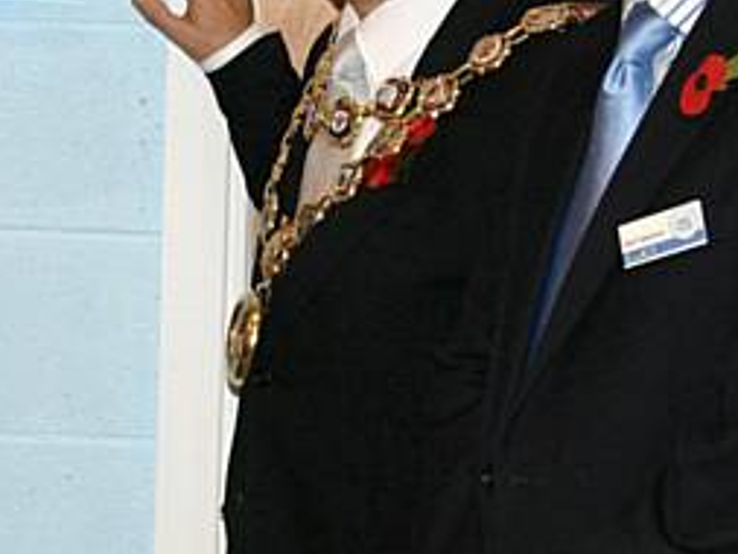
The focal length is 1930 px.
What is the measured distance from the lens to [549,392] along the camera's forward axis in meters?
1.48

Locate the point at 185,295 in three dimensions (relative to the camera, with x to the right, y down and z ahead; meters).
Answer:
(-0.21, 0.02, 2.25)

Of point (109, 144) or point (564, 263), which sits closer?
point (564, 263)

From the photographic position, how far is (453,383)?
172 cm

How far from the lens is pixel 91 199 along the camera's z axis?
88.3 inches

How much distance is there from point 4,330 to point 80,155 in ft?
0.74

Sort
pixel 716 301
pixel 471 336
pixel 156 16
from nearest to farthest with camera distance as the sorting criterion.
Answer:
1. pixel 716 301
2. pixel 471 336
3. pixel 156 16

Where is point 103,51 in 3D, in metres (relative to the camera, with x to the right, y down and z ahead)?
(-0.31, -0.26, 2.22)

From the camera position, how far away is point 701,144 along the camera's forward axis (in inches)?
56.5

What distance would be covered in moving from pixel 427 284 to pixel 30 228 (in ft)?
2.15

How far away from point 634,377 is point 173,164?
0.93m

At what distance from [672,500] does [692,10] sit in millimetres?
388

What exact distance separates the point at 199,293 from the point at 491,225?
598 mm

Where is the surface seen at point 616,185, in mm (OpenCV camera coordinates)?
(184, -69, 1469)

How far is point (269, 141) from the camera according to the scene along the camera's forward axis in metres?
2.11

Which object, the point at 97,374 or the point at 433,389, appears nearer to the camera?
the point at 433,389

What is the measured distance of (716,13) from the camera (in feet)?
4.83

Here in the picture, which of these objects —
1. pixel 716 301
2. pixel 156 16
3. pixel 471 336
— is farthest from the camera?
pixel 156 16

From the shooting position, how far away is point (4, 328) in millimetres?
2253

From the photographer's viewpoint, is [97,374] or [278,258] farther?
[97,374]

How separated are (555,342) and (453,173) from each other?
343 mm

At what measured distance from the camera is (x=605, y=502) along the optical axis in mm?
1434

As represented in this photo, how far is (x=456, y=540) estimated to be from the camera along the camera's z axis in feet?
5.30
